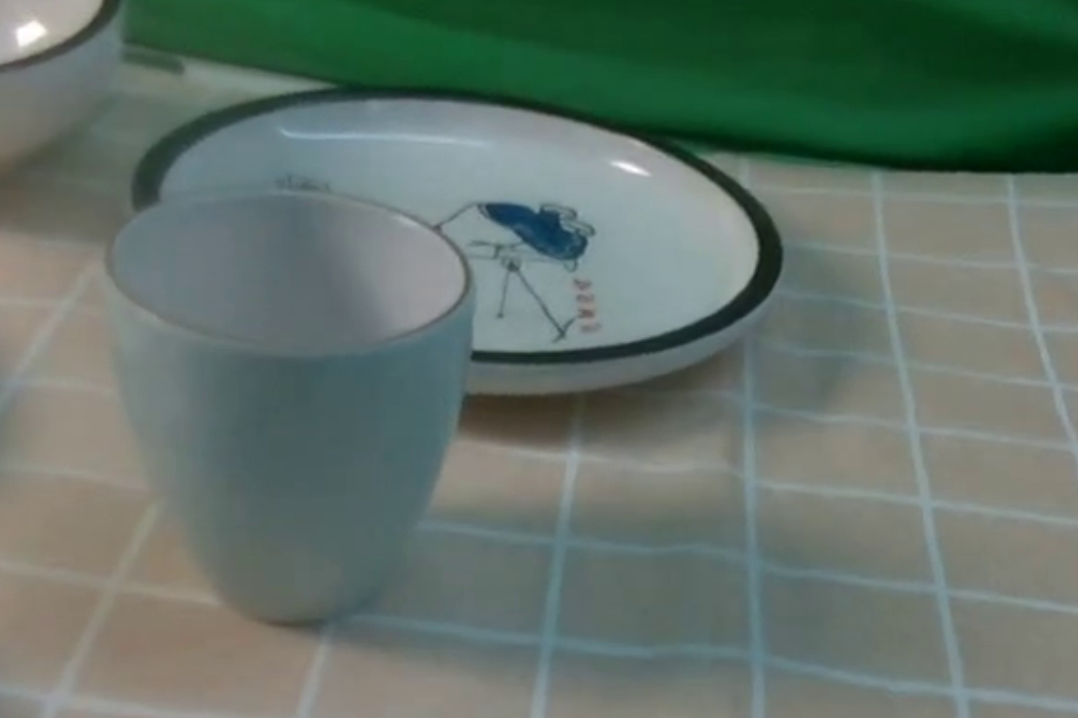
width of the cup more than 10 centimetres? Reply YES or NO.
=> NO
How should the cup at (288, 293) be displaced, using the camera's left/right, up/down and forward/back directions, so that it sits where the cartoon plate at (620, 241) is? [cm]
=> right 6.6, up 4.6 and forward 16.0
